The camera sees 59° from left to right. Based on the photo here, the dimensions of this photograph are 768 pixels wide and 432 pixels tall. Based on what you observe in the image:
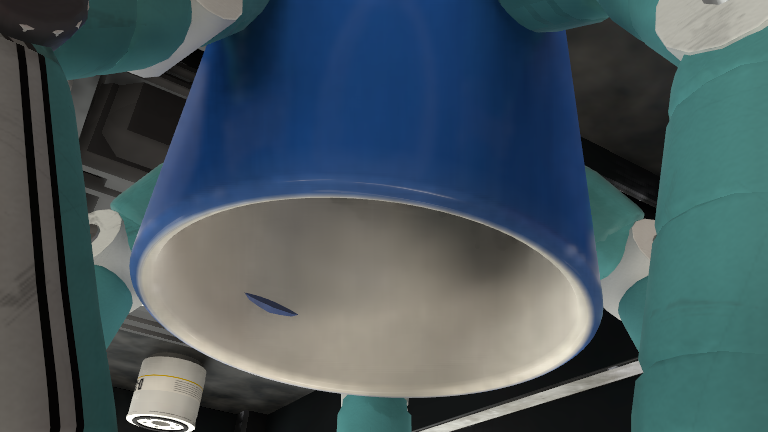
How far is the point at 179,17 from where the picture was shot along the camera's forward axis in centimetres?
8.5

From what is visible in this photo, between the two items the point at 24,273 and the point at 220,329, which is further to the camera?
the point at 220,329

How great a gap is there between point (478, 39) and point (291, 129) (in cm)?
3.4

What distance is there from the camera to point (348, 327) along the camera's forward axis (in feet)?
0.508

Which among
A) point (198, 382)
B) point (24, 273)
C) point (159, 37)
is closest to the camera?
point (24, 273)

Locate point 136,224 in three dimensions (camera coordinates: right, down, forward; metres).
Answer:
(-0.050, 0.002, 0.136)

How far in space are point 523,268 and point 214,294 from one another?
0.065 metres

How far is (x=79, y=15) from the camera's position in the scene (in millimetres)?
65

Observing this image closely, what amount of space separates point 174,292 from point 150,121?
6.22 inches

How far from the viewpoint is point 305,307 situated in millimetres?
154

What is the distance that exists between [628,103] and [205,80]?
0.228 meters

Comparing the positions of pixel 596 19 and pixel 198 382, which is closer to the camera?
pixel 596 19

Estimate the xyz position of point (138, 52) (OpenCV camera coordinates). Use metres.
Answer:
(-0.030, -0.020, 0.081)

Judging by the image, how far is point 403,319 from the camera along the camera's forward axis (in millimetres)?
156

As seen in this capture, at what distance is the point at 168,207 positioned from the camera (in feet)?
0.313

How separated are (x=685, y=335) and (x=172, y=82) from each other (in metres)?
0.257

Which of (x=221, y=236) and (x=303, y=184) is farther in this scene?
(x=221, y=236)

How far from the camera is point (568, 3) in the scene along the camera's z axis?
101mm

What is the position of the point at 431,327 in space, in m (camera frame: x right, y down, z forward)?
(0.011, 0.025, 0.153)

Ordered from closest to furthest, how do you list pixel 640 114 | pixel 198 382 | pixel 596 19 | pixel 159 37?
1. pixel 159 37
2. pixel 596 19
3. pixel 640 114
4. pixel 198 382

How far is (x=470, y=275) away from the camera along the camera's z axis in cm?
15.5

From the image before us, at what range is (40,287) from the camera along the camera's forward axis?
0.048 m
